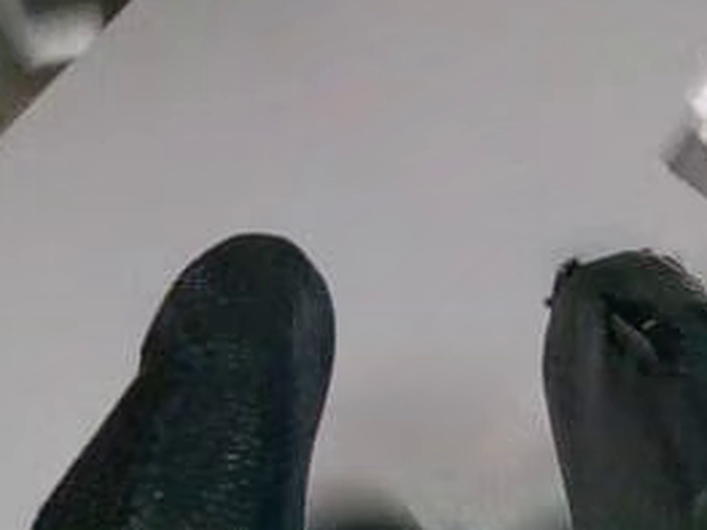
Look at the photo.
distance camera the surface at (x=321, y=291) about 100 mm
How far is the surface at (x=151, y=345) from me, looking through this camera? about 80 mm
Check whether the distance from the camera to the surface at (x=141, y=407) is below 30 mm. no
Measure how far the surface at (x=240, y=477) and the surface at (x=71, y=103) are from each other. about 769 mm
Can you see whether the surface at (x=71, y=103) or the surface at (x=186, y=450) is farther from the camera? the surface at (x=71, y=103)
